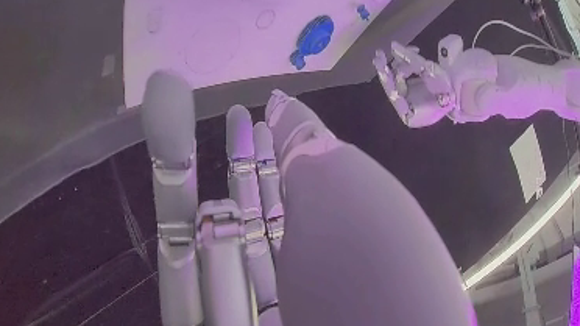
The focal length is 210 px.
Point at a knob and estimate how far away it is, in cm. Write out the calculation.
Location: (314, 38)
Edges: (291, 62), (331, 21)
Span in the image = sqrt((331 - 291)^2 + (62 - 21)^2) = 57 px
Physical span: about 7.8 cm
Distance from the camera = focal length * physical span / span in the image = 210 * 7.8 / 57 = 28.7 cm
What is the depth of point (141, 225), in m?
0.53
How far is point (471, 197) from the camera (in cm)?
94.1
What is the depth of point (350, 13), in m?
0.29
